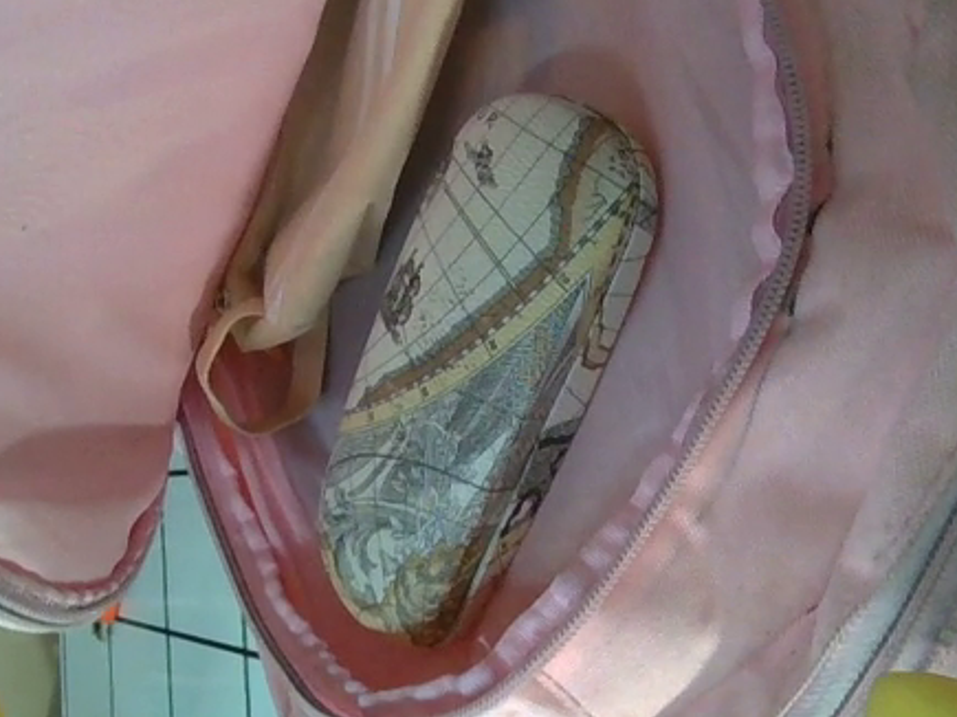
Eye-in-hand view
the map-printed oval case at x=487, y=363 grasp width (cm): 6.3
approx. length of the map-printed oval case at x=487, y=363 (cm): 14.9
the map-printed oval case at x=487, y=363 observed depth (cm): 21.5
